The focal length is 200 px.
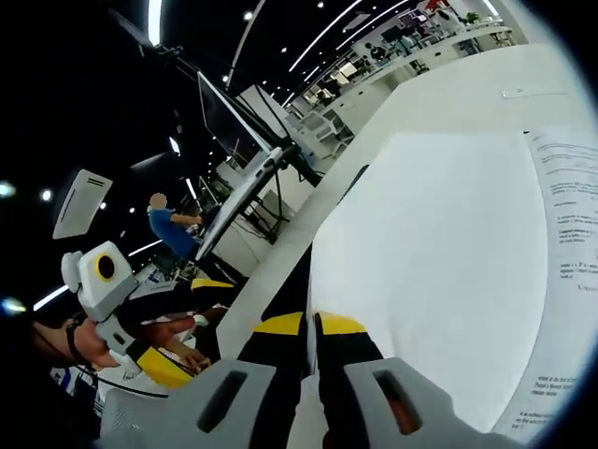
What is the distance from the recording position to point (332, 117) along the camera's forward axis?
268.3 cm

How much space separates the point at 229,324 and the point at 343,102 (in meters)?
2.783

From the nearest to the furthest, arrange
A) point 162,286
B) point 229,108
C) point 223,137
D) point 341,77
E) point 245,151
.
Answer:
point 162,286
point 229,108
point 245,151
point 223,137
point 341,77

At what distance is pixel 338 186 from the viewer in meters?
0.377

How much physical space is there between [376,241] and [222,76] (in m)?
4.185

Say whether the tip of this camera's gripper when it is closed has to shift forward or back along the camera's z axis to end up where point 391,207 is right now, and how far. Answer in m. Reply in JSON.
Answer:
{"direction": "forward", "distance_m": 0.088}

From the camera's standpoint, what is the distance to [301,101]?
453.6 centimetres

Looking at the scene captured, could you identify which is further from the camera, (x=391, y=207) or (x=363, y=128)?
(x=363, y=128)

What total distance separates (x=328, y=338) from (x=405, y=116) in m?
0.491

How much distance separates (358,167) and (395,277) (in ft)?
0.903

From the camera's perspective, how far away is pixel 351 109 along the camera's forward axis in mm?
2197

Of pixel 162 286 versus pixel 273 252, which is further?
pixel 273 252

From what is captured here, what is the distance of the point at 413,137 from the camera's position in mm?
279

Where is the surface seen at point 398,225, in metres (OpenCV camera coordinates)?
(0.094, -0.003, 0.187)

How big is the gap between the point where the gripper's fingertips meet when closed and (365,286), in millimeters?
65

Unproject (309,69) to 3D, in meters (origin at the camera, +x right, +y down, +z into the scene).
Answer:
(0.082, -4.330, 4.084)

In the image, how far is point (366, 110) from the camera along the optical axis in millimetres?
2073

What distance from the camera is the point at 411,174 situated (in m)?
0.222

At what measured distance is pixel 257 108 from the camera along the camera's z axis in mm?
3787

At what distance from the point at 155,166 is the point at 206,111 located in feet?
4.007

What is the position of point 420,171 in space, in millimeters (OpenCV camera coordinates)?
(143, -72, 210)

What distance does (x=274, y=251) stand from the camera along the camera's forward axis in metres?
0.400

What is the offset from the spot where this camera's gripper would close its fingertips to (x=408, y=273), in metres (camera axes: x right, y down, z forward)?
(0.079, -0.026, 0.018)

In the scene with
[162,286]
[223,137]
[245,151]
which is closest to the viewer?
[162,286]

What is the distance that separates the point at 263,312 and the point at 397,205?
0.232m

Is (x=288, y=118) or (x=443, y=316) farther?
(x=288, y=118)

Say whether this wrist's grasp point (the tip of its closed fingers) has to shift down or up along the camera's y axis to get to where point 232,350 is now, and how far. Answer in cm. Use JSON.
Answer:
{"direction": "down", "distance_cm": 13.2}
